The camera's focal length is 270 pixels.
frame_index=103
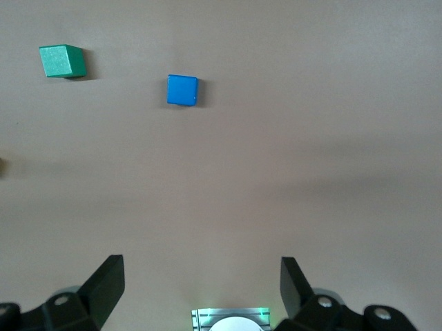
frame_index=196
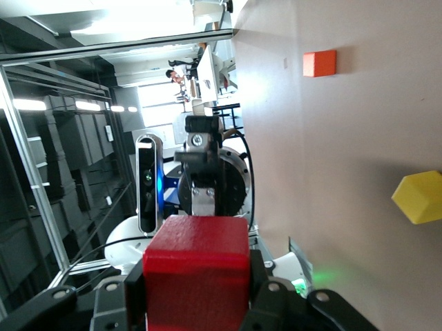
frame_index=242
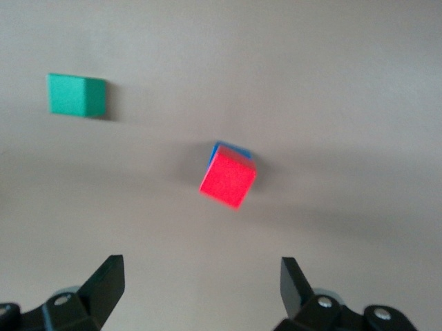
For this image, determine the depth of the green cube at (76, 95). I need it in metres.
Estimated at 0.321 m.
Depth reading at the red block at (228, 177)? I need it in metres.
Around 0.302 m.
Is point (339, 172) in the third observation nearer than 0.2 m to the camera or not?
no
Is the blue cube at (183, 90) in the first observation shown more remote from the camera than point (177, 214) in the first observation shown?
no
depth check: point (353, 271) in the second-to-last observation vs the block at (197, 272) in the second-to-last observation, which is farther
I'd go with point (353, 271) in the second-to-last observation.
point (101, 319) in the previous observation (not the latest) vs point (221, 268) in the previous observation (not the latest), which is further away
It's point (221, 268) in the previous observation (not the latest).
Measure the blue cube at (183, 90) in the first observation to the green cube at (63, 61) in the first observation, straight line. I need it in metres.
About 0.210 m, straight-line.
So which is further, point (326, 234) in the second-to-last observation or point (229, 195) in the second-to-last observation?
That would be point (326, 234) in the second-to-last observation.
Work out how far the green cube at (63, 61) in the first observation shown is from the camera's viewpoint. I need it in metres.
I'd say 0.451 m.
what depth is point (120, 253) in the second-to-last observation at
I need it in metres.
The camera is 0.566 m from point (120, 253) in the second-to-last observation.
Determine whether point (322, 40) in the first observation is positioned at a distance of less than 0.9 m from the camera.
yes
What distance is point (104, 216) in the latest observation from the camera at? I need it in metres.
Close to 0.407 m.
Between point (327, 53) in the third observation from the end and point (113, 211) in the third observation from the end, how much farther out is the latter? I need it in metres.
0.095 m.
